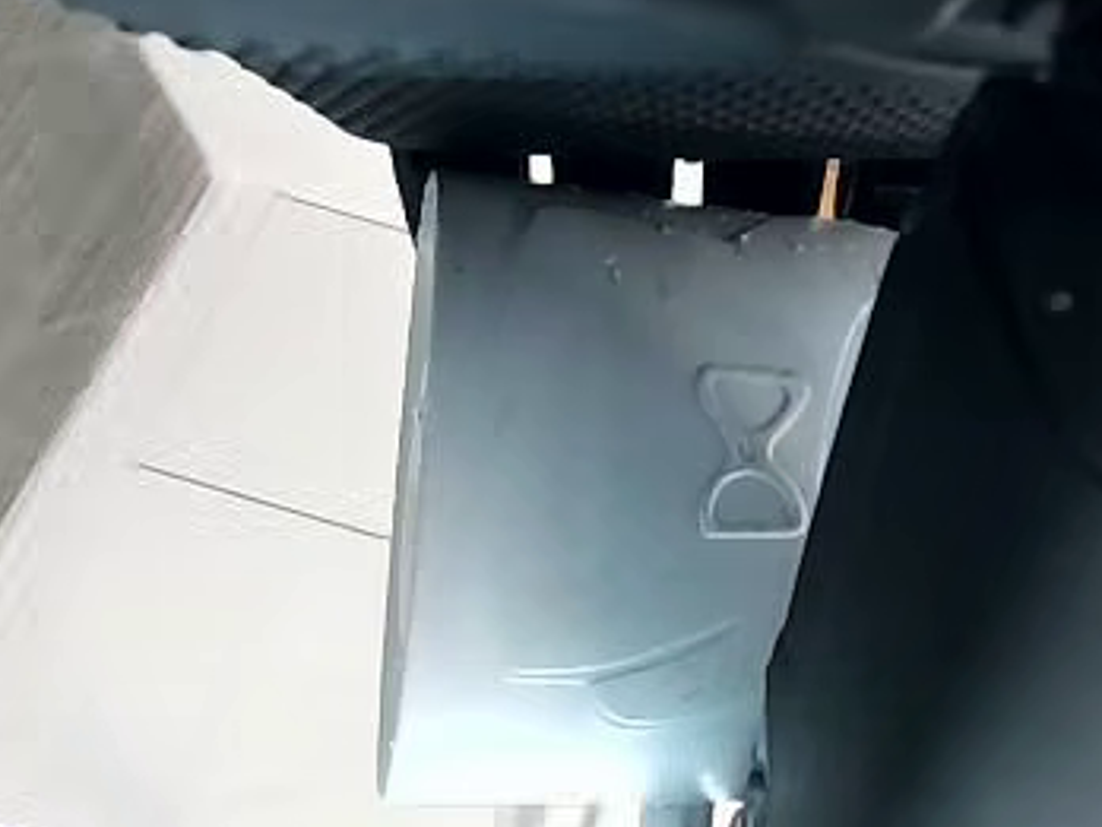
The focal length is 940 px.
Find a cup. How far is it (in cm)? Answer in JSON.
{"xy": [581, 514], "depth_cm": 8.7}
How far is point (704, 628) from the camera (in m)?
0.088
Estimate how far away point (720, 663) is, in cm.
8.9
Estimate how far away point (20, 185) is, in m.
1.006
